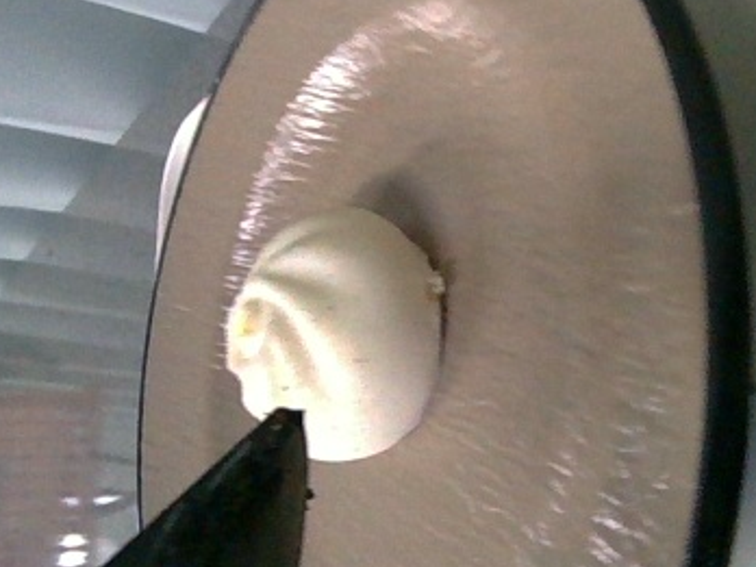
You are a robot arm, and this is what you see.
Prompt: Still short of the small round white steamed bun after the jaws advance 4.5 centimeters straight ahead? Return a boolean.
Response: true

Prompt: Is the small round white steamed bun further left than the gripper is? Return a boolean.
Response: true

